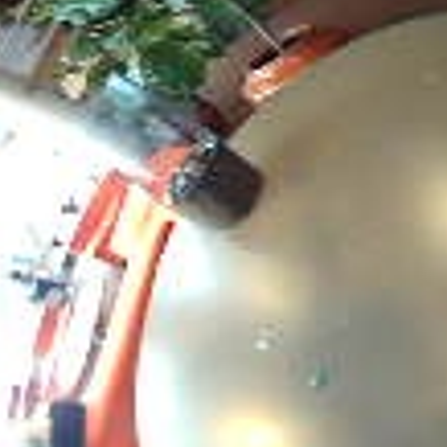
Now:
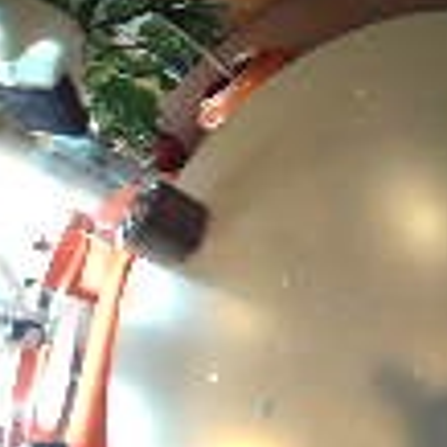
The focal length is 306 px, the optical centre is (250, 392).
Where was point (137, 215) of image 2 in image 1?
[191, 173]
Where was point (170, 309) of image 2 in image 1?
[215, 272]
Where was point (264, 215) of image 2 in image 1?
[326, 184]
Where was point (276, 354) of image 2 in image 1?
[334, 325]
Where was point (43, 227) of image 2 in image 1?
[72, 190]
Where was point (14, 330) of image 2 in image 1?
[38, 289]
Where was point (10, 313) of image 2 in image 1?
[34, 273]
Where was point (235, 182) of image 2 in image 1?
[294, 150]
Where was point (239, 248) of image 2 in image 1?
[297, 215]
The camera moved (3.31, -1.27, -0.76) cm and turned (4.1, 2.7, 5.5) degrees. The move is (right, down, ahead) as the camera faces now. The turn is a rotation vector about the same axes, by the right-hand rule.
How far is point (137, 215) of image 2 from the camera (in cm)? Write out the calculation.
Match in image 1: (191, 173)
Lens distortion: too large to triangulate
Depth by eye ≈ 36.5 cm
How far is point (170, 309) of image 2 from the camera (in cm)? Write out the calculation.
Match in image 1: (215, 272)
Lens distortion: too large to triangulate
Depth by eye ≈ 43.4 cm
